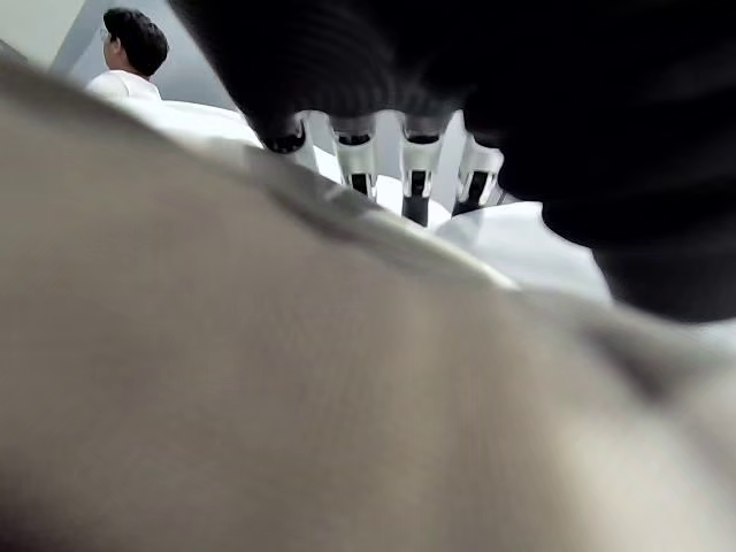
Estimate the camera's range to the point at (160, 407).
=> Roughly 3.5cm.
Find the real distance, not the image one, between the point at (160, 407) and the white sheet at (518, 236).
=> Somewhere around 11.3cm.
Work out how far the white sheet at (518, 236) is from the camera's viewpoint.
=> 11.8cm.
